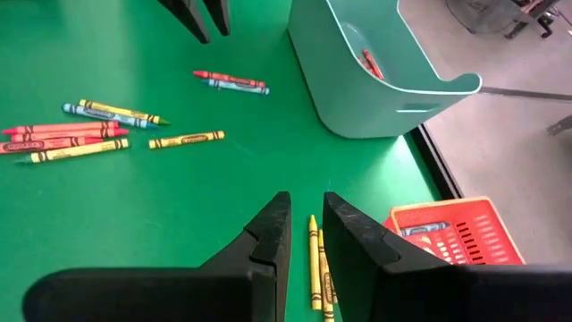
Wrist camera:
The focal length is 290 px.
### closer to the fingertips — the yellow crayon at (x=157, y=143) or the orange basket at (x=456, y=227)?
yellow crayon

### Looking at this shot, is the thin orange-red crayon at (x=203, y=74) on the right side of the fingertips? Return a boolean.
False

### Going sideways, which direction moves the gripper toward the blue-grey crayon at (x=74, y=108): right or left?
left

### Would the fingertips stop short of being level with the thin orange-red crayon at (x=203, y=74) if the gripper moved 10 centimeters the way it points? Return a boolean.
True

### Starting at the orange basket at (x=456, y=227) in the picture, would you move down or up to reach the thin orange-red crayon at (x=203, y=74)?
up

